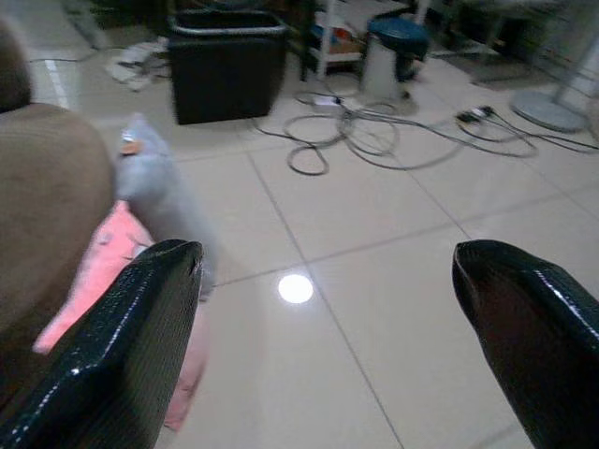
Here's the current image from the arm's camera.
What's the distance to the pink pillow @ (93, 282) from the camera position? About 54.2cm.
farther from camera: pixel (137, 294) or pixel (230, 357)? Pixel (230, 357), by depth.
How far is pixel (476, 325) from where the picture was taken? The depth is 9.4cm.
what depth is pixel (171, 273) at Its depth is about 7.6cm.
